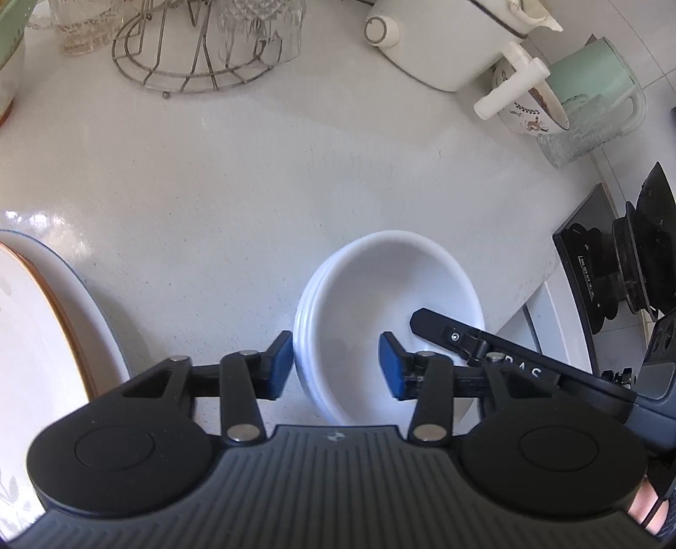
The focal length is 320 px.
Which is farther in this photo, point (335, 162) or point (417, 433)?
point (335, 162)

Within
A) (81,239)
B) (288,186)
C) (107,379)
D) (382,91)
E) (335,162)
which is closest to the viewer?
(107,379)

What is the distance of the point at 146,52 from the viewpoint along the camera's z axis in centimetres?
19.4

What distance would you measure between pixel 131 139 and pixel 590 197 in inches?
29.00

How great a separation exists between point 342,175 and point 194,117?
0.12 metres

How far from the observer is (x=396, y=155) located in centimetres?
27.4

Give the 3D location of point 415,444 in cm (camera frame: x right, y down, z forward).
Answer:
(1.6, 3.8, 5.8)

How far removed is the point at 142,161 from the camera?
0.18 metres

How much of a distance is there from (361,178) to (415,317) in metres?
0.12

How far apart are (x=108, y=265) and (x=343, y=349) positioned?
153mm

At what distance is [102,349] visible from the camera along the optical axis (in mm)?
117

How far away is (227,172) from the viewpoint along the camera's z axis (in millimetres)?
204

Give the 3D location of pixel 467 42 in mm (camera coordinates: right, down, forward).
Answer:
(137, -237, 255)

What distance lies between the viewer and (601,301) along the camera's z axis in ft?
1.32

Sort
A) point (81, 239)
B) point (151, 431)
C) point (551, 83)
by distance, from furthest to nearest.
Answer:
point (551, 83), point (81, 239), point (151, 431)

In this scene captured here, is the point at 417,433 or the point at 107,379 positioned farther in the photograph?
the point at 107,379

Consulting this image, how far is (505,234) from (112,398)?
14.10 inches

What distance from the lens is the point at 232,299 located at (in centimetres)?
18.5

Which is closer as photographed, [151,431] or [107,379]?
[151,431]

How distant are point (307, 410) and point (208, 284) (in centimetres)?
9.8

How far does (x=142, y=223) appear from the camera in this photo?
0.562 feet

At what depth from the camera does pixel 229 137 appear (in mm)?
211

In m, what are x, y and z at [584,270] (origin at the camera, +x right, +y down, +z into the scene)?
(0.379, 0.007, 0.381)
